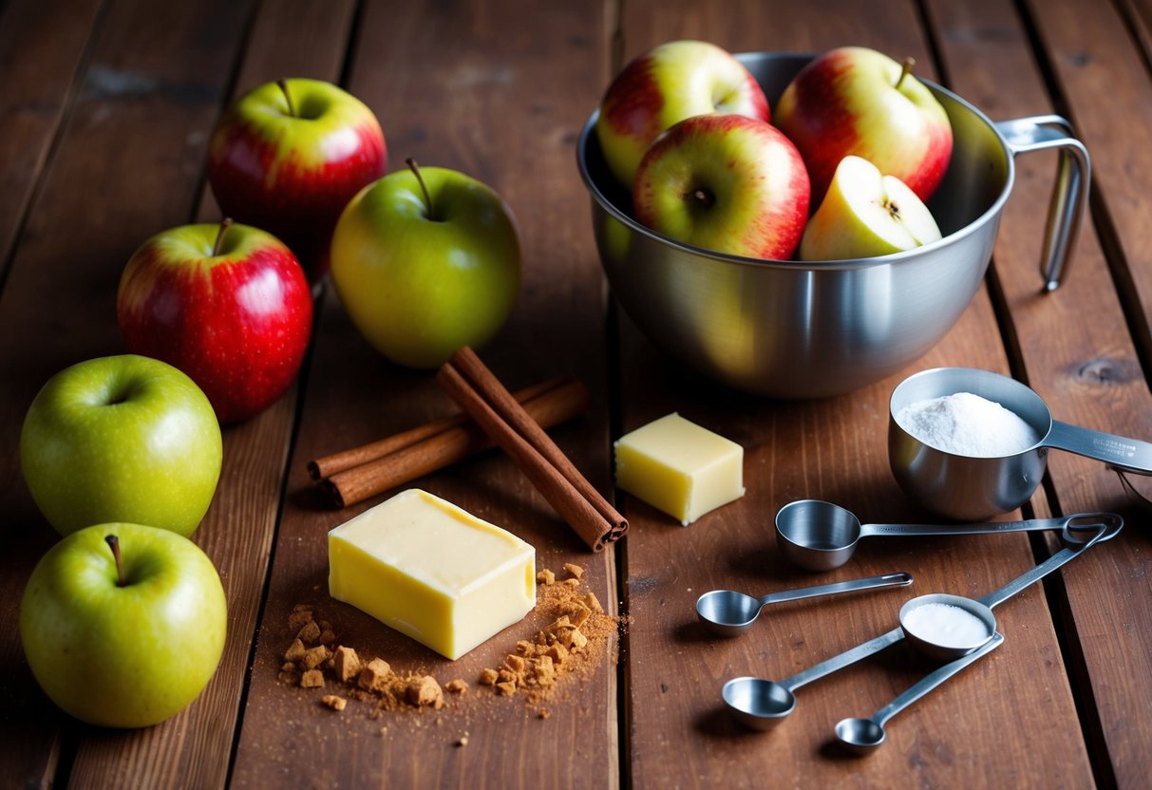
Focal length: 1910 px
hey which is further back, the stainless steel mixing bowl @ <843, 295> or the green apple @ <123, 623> stainless steel mixing bowl
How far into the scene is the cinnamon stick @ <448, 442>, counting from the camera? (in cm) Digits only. 79.2
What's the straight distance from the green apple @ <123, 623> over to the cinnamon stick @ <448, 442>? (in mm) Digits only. 189
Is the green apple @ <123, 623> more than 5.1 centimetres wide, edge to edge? yes
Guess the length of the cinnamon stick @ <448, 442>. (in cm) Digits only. 11.5
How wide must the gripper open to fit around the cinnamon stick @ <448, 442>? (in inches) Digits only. 0.7
